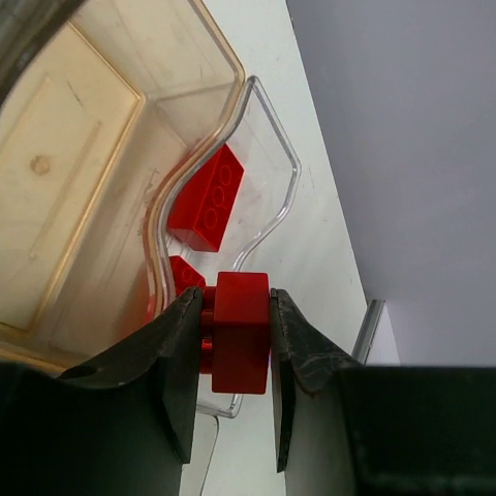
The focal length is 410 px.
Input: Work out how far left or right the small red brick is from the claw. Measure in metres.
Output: right: 0.002 m
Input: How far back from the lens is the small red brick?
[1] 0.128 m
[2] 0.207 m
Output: 1
